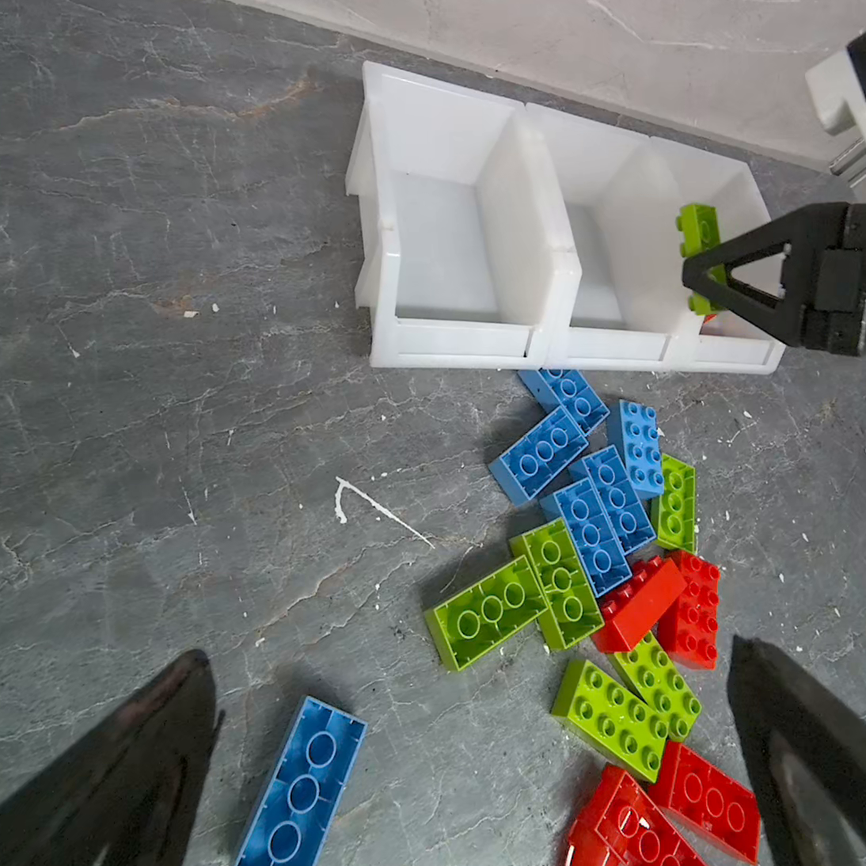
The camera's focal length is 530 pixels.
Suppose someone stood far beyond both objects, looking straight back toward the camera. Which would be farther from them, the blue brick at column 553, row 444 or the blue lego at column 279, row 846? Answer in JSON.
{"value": "the blue lego"}

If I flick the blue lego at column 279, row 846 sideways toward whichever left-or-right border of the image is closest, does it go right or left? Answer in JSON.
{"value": "left"}

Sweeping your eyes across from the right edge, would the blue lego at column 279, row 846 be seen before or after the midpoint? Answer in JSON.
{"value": "after"}

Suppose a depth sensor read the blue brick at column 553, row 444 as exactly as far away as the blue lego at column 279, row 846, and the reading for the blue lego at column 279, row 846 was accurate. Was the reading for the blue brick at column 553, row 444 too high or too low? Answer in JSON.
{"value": "too low"}

